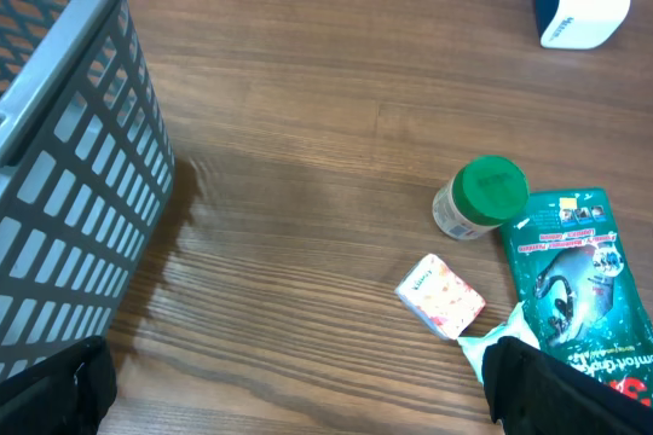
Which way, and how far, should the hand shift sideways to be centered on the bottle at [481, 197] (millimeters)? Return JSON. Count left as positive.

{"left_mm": -167}

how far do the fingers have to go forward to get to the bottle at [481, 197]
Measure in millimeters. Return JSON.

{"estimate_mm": 268}

